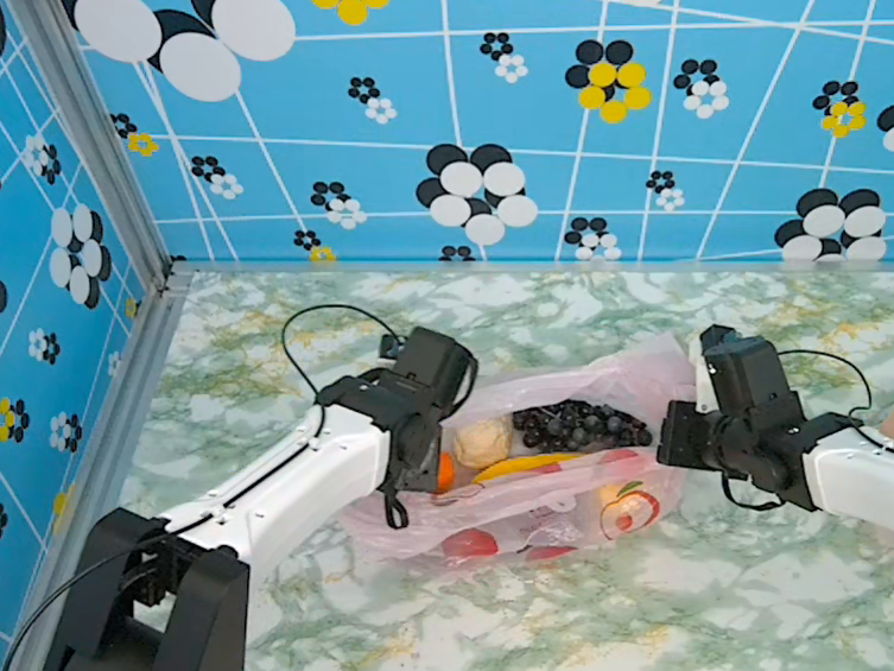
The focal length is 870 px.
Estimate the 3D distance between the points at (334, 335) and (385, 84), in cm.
32.8
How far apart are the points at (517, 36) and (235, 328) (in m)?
0.52
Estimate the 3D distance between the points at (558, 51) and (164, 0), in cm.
44.3
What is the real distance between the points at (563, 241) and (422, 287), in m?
0.21
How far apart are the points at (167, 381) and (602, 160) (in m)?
0.62
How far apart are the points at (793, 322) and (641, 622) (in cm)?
47.3
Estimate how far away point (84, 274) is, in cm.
109.5
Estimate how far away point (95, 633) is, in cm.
47.2
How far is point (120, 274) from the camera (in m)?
1.19
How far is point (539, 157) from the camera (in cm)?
113.7
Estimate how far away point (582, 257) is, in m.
1.26
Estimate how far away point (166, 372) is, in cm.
111.7
